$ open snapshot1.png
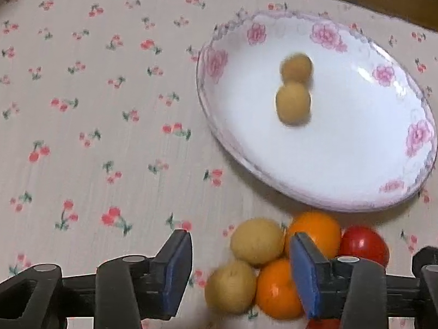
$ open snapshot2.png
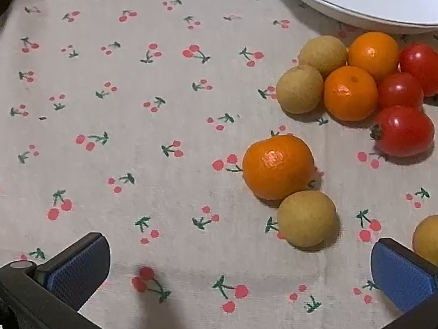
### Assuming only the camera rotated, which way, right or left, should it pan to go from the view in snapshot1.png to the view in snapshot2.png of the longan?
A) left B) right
A)

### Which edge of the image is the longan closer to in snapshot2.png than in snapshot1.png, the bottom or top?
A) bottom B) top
B)

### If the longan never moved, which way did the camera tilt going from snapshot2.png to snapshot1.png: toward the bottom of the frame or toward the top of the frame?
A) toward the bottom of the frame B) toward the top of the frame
B)

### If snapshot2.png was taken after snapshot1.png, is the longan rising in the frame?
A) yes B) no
A)

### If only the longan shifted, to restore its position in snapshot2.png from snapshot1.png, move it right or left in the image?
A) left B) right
B)

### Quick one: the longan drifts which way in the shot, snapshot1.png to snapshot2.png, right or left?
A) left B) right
B)

